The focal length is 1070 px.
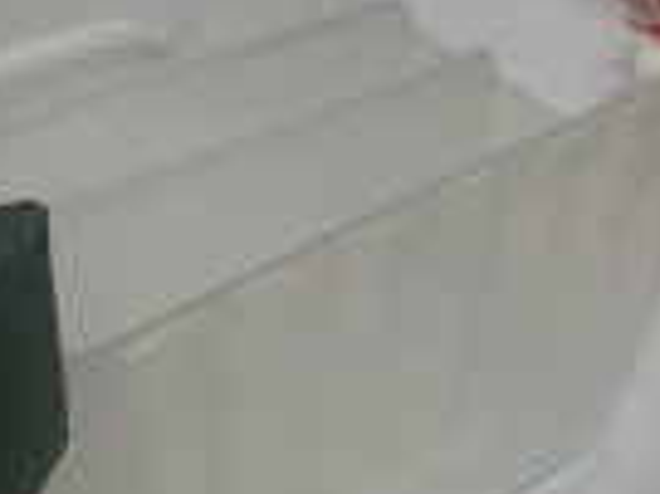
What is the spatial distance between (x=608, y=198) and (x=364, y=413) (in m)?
0.047

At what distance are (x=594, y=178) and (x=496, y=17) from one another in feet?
0.751

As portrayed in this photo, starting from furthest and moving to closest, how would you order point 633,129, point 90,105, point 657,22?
point 657,22 > point 90,105 > point 633,129

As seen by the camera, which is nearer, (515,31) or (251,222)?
(251,222)

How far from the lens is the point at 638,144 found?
0.148 m

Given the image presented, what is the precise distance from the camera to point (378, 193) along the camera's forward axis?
0.721 ft

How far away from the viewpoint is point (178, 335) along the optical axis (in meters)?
0.109

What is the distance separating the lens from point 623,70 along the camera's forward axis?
1.101 feet

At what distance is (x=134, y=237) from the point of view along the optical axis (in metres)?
0.190

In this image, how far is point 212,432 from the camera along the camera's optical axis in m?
0.124

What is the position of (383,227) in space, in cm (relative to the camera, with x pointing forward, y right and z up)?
(12.1, 0.6, 0.2)

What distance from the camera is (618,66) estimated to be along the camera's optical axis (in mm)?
338

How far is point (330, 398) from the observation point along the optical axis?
0.136 metres

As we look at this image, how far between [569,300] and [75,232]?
0.083 meters

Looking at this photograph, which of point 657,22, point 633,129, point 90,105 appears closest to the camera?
point 633,129

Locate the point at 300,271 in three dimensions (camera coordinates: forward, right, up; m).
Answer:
(0.116, -0.003, -0.003)

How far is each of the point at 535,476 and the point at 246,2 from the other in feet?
0.505

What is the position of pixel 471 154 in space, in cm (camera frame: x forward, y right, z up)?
(22.8, 3.1, 2.0)

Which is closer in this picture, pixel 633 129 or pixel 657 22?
pixel 633 129

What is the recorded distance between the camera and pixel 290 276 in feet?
0.379

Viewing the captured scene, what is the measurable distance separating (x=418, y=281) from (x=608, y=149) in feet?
0.113

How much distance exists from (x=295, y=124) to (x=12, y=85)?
0.527ft

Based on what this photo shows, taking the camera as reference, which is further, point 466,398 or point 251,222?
point 251,222
